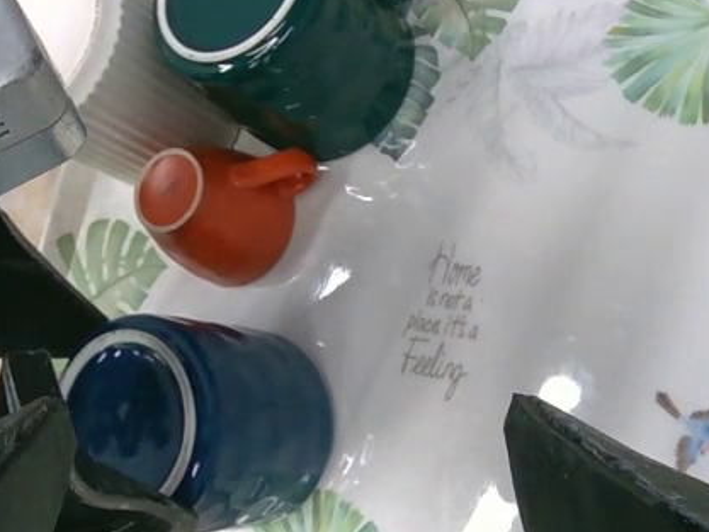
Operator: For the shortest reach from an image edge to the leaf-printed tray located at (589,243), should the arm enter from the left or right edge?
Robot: right
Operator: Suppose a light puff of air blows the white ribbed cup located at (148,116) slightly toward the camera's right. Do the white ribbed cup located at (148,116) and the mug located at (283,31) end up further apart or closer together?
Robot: closer together
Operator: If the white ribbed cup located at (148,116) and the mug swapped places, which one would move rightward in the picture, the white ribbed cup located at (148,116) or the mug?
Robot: the white ribbed cup
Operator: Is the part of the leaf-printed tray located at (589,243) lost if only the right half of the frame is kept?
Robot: no
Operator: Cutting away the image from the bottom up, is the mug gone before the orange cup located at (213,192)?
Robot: no
